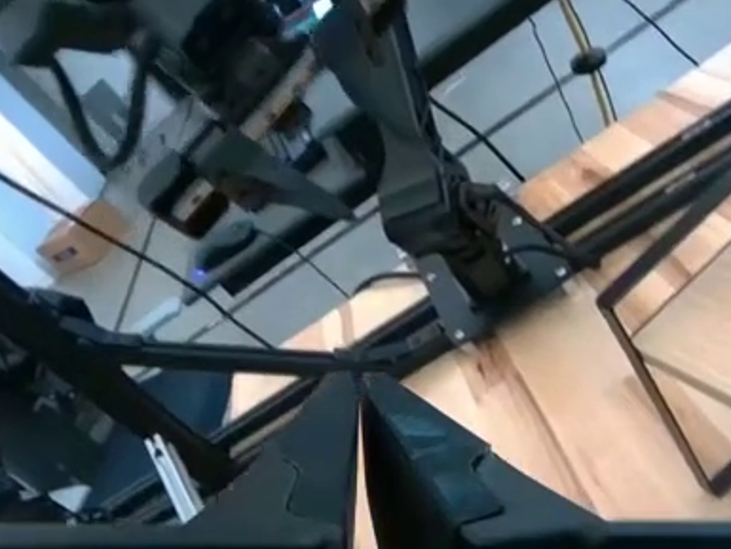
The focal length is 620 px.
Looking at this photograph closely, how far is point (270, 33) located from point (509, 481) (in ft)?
0.980

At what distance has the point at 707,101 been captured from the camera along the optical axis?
657 mm

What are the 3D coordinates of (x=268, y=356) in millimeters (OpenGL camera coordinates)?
(-96, -80, -592)

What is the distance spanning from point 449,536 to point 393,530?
0.023m

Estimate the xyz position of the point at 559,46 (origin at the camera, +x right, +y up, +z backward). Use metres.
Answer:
(0.377, 0.449, -1.262)

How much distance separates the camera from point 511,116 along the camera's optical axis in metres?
2.560

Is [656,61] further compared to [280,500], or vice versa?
[656,61]

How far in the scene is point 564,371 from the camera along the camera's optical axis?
0.525 meters

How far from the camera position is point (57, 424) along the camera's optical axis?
5.506 ft

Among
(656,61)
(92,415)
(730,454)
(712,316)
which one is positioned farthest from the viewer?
(656,61)

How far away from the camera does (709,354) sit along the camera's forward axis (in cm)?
29.4

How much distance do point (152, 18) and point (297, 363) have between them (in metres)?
0.380

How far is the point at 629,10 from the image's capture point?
2625 mm

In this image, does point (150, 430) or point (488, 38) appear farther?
point (488, 38)

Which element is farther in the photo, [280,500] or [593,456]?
[593,456]

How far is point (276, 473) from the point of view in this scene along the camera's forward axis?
6.6 centimetres

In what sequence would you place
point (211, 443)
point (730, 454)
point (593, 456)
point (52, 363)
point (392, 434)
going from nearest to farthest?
point (392, 434)
point (730, 454)
point (593, 456)
point (52, 363)
point (211, 443)

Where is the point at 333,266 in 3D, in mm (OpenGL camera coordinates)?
(-130, 29, -2356)

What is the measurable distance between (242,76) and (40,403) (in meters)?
1.681

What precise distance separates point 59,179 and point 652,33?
14.497 feet

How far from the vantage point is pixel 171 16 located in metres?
0.277

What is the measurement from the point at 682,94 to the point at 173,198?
1.946 ft

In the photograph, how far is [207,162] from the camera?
0.298 metres
